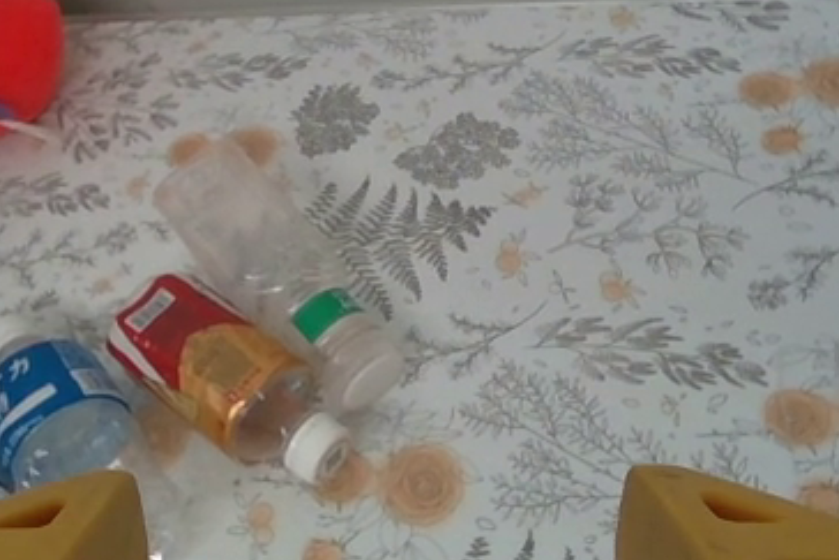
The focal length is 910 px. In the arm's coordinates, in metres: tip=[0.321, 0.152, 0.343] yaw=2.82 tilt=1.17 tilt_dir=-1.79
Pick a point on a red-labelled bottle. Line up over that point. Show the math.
Red-labelled bottle: at (201, 360)
Going straight down, the gripper lands: below the image
Error right in the image ≈ -0.148 m
Error up in the image ≈ 0.178 m
Image right, in the arm's axes = (cos(yaw), sin(yaw)) = (cos(2.82), sin(2.82)) = (-0.949, 0.316)
Image up, in the arm's axes = (-sin(yaw), cos(yaw)) = (-0.316, -0.949)
Move = error right × image right + error up × image up = -0.148 × (-0.949, 0.316) + 0.178 × (-0.316, -0.949) = (0.084, -0.216) m
New position = tip + move = (0.321, 0.152) + (0.084, -0.216) = (0.405, -0.064) m
Distance to move = √(0.084² + (-0.216)²) = 0.232 m
Lined up to begin with (within 0.02 m)? 0.232 ≥ 0.02, so no
